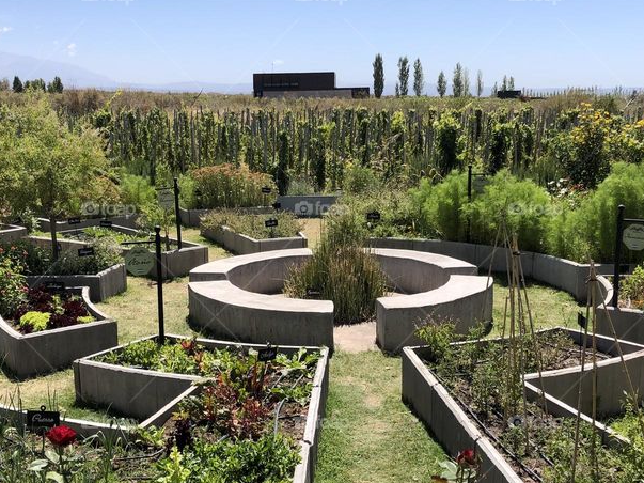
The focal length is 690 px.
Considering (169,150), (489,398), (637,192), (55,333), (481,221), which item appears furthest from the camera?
(169,150)

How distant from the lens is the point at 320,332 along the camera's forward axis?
8272 millimetres

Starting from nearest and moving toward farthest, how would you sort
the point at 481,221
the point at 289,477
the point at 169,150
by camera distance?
1. the point at 289,477
2. the point at 481,221
3. the point at 169,150

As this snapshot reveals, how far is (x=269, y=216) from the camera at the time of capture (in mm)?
14836

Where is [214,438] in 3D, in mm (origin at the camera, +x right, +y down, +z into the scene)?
(-870, 1588, 5456)

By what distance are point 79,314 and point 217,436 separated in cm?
368

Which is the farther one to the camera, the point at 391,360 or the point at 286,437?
the point at 391,360

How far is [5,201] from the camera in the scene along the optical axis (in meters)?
11.2

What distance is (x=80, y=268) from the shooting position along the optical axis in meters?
11.0

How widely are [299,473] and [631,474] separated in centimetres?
219

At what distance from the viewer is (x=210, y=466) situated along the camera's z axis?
16.0 ft

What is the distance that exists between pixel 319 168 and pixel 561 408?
1649 centimetres

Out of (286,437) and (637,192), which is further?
(637,192)

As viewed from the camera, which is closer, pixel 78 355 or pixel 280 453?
pixel 280 453

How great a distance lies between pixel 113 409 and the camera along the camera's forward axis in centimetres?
686

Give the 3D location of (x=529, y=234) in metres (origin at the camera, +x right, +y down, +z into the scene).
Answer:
(3.56, -0.11, 11.98)

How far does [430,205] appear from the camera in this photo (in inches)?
502

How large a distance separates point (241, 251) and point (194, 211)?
11.0ft

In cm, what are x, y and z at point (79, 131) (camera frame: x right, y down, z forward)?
(-792, -356, 2244)

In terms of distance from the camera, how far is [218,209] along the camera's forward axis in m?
15.8

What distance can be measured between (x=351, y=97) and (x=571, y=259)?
45.2 meters

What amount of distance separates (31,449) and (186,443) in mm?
1181

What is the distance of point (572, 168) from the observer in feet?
54.0
